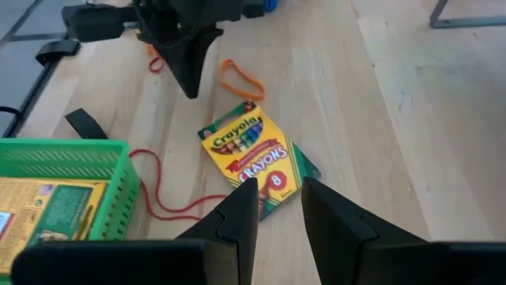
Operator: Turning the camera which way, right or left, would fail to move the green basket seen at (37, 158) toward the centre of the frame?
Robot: Right.
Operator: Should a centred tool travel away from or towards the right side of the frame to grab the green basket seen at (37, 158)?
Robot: Away from.
